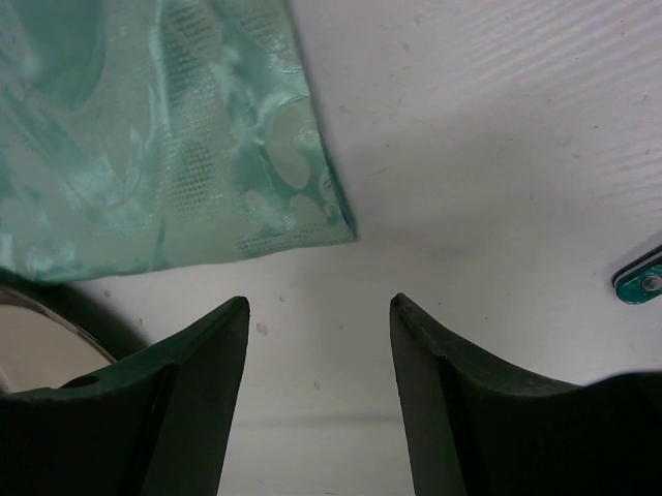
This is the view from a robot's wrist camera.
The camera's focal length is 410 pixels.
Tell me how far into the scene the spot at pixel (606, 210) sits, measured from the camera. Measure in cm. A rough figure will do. approx. 14 centimeters
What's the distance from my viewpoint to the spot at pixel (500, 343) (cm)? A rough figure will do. approx. 18 centimeters
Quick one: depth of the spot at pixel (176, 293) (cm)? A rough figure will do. approx. 23 centimeters
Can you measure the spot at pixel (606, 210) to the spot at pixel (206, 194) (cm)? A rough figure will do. approx. 16 centimeters
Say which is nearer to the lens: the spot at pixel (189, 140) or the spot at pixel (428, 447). the spot at pixel (428, 447)
